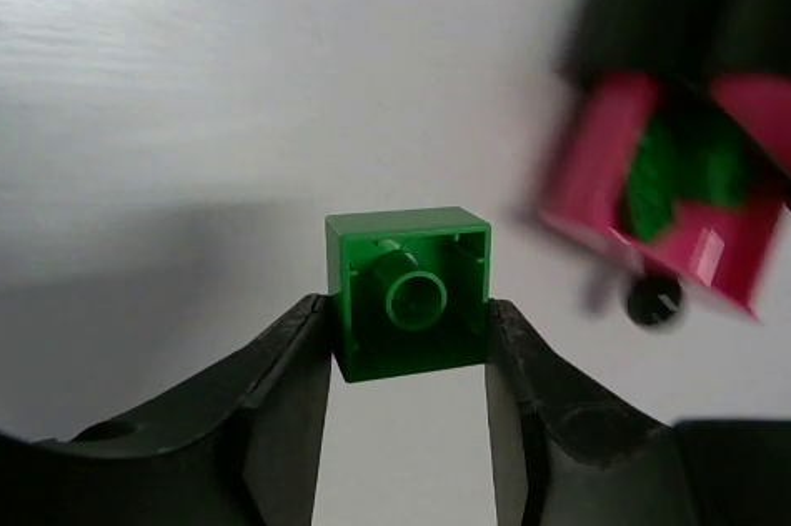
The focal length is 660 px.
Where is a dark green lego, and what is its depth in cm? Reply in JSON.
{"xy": [408, 270], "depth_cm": 13.5}
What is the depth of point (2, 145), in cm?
16.8
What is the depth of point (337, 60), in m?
0.221
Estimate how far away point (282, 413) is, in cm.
9.9
